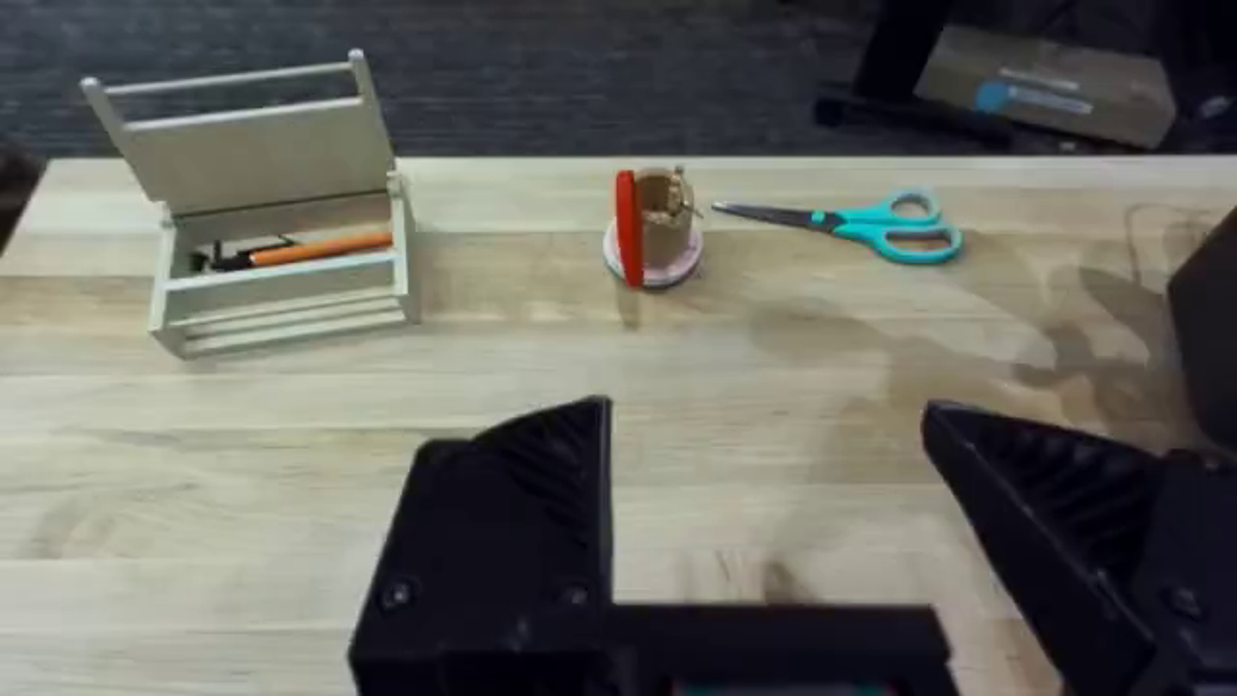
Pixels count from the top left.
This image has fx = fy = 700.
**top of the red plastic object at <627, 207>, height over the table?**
about 13.1 cm

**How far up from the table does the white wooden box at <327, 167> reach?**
about 11.4 cm

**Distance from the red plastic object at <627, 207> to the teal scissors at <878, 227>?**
about 25.4 cm

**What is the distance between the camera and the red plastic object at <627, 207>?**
about 46.2 cm

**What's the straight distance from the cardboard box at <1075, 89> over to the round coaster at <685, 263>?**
about 181.8 cm

